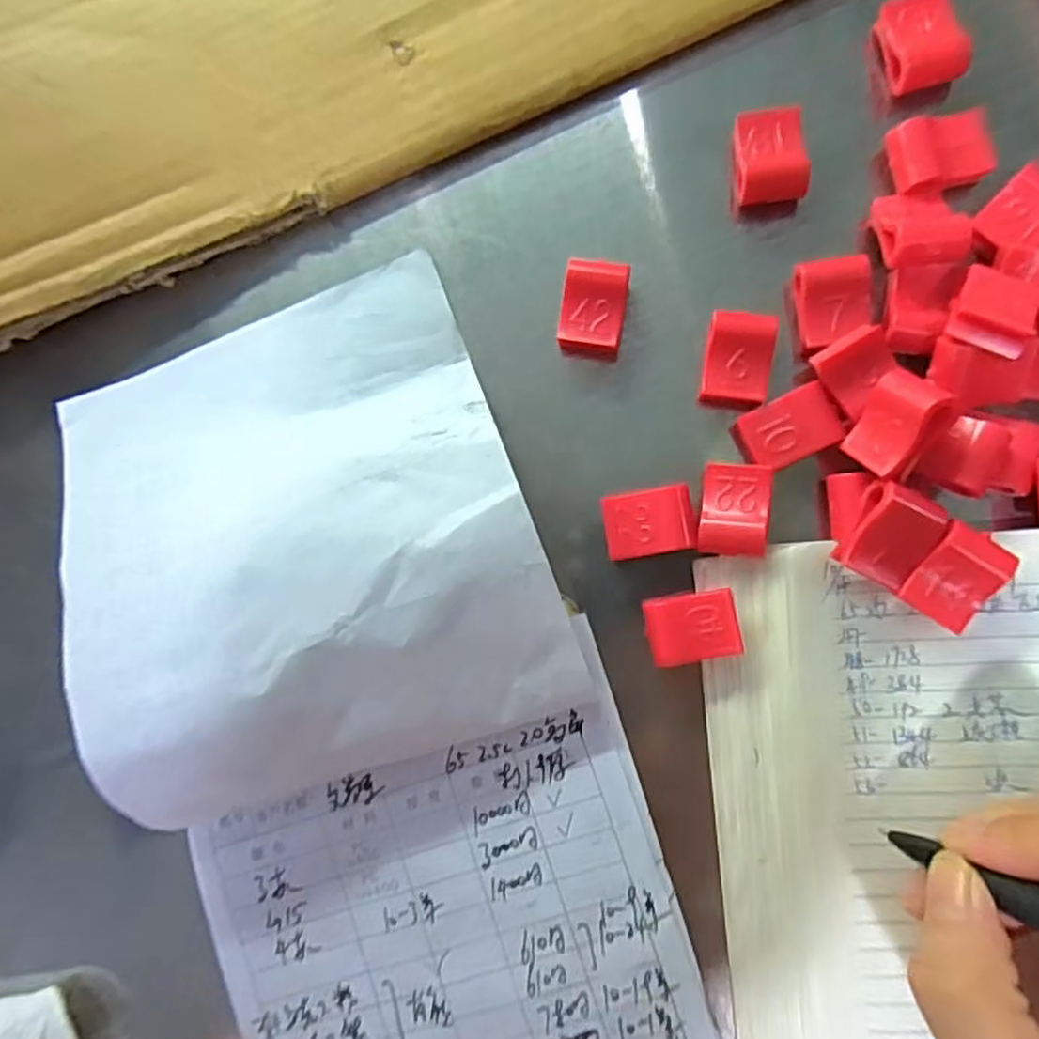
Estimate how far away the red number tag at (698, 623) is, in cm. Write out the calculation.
Edge pixels: (645, 636), (738, 619)
Physical size ≈ 2.9 cm
Apparent size = √((738 - 645)² + (636 - 619)²) = 95 px
Focal length ≈ 690 px
Distance from the camera = focal length × physical size / apparent size = 690 × 2.9 / 95 = 21.1 cm
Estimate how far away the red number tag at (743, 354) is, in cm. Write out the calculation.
Edge pixels: (746, 311), (730, 408)
Physical size ≈ 3.1 cm
Apparent size = √((746 - 730)² + (408 - 311)²) = 98 px
Distance from the camera = focal length × physical size / apparent size = 690 × 3.1 / 98 = 21.8 cm
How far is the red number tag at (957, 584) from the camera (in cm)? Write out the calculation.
Edge pixels: (990, 536), (925, 617)
Physical size ≈ 3.0 cm
Apparent size = √((990 - 925)² + (617 - 536)²) = 104 px
Distance from the camera = focal length × physical size / apparent size = 690 × 3.0 / 104 = 19.9 cm
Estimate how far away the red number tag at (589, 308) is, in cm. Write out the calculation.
Edge pixels: (599, 260), (585, 355)
Physical size ≈ 3.1 cm
Apparent size = √((599 - 585)² + (355 - 260)²) = 96 px
Distance from the camera = focal length × physical size / apparent size = 690 × 3.1 / 96 = 22.3 cm
